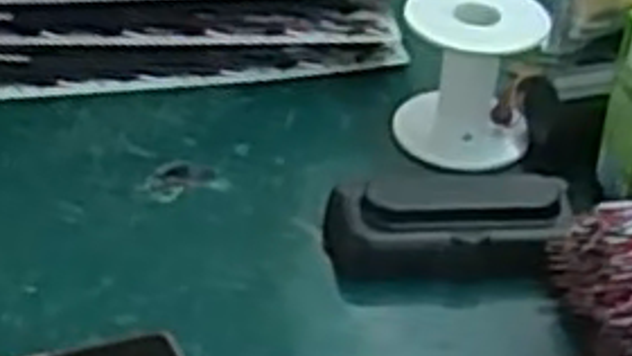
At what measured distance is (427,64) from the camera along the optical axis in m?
0.67

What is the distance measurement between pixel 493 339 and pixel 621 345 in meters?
0.07

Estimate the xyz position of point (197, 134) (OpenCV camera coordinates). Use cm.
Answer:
(-5.5, -2.1, 63.8)

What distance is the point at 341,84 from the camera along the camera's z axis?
672 mm

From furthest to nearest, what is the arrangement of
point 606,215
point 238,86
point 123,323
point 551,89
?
point 238,86, point 551,89, point 123,323, point 606,215

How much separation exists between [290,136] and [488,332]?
0.487 feet

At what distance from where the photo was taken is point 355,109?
660mm

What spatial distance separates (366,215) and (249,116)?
0.12 meters

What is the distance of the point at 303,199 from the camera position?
0.59 meters

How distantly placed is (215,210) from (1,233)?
9.1 cm

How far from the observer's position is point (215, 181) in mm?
605

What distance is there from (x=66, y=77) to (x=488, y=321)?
0.24 metres

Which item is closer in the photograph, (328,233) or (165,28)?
(328,233)

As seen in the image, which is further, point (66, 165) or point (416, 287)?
point (66, 165)

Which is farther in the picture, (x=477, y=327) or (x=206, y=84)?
(x=206, y=84)

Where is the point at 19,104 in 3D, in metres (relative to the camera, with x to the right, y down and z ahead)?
(-0.142, -0.035, 0.653)

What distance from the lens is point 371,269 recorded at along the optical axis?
554 millimetres

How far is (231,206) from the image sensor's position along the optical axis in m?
0.59

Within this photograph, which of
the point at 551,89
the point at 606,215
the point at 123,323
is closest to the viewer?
the point at 606,215

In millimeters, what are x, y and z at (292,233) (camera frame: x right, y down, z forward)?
(-10, 24, 577)

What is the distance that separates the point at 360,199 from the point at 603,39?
0.20 metres

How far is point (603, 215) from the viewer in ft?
1.55

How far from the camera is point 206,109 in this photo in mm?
658
